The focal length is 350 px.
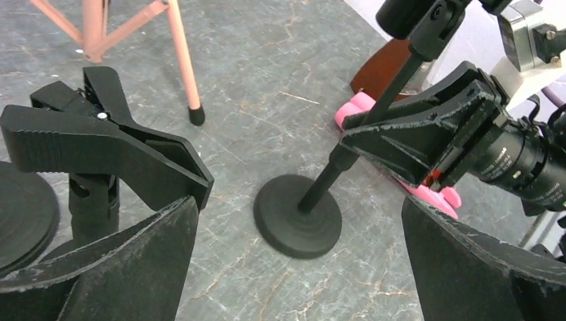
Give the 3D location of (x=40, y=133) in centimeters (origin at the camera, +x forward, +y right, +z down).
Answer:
(13.7, -9.0, -1.0)

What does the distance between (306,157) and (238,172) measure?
0.344 feet

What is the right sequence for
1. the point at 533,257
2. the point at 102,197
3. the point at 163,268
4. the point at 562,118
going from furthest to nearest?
the point at 562,118, the point at 102,197, the point at 163,268, the point at 533,257

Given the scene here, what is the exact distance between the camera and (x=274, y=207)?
402 mm

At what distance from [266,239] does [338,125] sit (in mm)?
246

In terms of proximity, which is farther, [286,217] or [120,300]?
[286,217]

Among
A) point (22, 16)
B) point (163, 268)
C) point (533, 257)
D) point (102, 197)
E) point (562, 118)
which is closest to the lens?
point (533, 257)

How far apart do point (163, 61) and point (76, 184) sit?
1.223 ft

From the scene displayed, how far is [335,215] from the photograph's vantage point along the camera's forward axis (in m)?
0.428

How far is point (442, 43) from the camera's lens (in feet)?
0.784

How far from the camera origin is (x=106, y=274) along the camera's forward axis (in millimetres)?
83

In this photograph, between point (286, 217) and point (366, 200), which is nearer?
point (286, 217)

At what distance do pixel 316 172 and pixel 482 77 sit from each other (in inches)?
9.94

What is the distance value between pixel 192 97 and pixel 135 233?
34.4 centimetres

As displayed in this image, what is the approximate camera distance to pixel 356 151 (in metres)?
0.311

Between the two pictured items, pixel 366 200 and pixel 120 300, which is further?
pixel 366 200

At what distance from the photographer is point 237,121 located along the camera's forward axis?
19.18 inches

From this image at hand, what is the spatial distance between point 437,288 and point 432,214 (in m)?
0.023

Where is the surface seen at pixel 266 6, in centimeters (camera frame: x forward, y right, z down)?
(70.8, -3.3, -30.7)

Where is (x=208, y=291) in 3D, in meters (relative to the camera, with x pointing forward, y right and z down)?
(0.339, -0.071, 0.124)

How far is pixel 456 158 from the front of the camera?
0.915 ft

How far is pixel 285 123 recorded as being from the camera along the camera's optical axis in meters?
0.519

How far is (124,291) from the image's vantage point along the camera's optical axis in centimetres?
9.1
